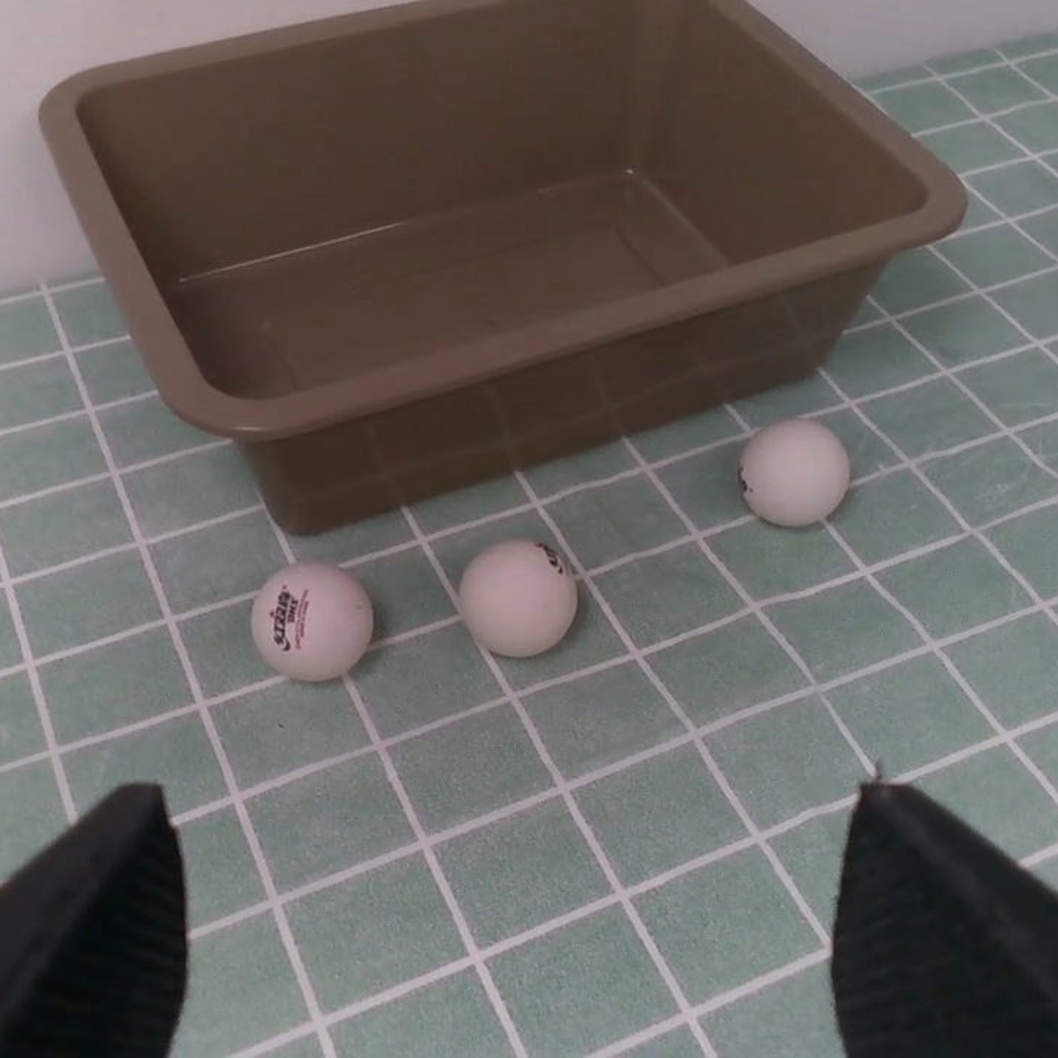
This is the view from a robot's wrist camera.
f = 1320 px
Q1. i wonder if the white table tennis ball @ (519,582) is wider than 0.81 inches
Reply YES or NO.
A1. YES

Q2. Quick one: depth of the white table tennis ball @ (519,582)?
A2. Its depth is about 43.0 centimetres.

